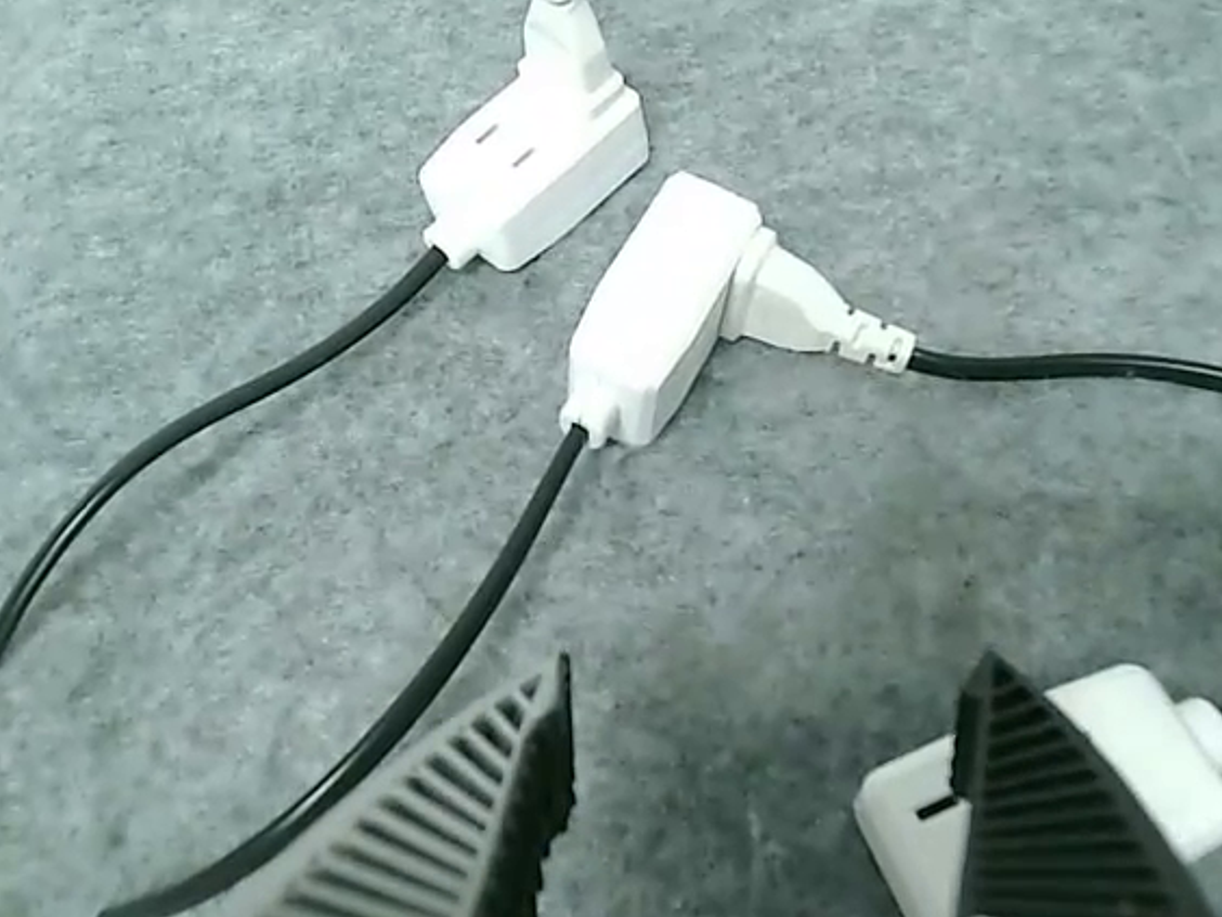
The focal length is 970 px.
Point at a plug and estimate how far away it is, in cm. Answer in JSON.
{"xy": [557, 141], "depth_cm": 21.9}
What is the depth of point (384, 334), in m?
0.22
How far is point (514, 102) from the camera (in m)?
0.22
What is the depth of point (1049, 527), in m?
0.18
